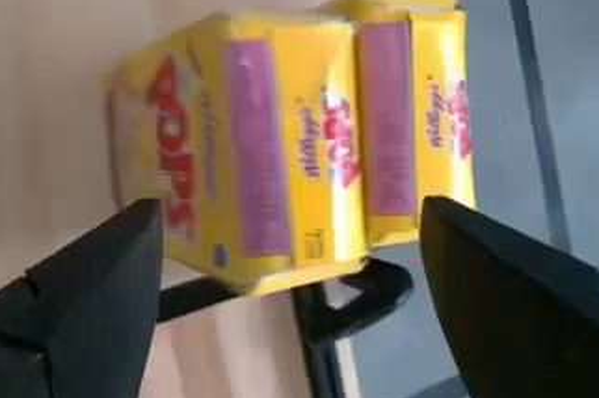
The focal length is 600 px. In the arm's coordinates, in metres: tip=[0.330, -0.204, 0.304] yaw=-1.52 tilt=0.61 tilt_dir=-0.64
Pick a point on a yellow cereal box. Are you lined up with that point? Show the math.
Yellow cereal box: at (233, 108)
Spot straight below the gripper: (109, 194)
Offset right in the picture ≈ 0.005 m
Offset up in the picture ≈ 0.025 m
Picture right, in the arm's axes = (cos(yaw), sin(yaw)) = (cos(-1.52), sin(-1.52)) = (0.051, -0.999)
Picture up, in the arm's axes = (-sin(yaw), cos(yaw)) = (0.999, 0.051)
Move = offset right * picture right + offset up * picture up = 0.005 * (0.051, -0.999) + 0.025 * (0.999, 0.051) = (0.025, -0.004) m
Target = tip + move = (0.330, -0.204) + (0.025, -0.004) = (0.355, -0.208) m
Length of the move = sqrt(0.025^2 + (-0.004)^2) = 0.025 m
Lined up (within 0.02 m)? 0.025 >= 0.02, so no
